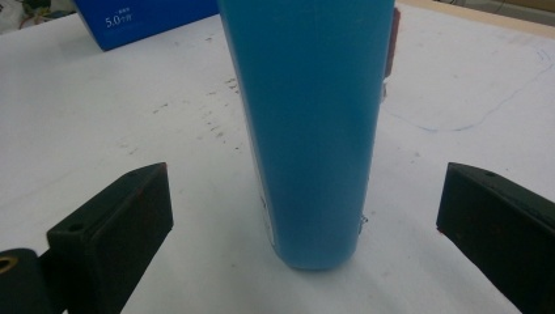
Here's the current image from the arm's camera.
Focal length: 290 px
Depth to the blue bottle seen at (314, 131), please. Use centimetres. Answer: Estimated at 8.6 cm.
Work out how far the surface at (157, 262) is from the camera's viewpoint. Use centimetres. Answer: That's 16.6 cm.
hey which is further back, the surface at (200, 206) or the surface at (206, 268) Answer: the surface at (200, 206)
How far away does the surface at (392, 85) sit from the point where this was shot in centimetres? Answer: 26.1 cm.
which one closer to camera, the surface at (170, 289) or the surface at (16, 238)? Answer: The surface at (170, 289), I think.
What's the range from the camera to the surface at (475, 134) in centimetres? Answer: The camera is 20.5 cm from the surface at (475, 134).
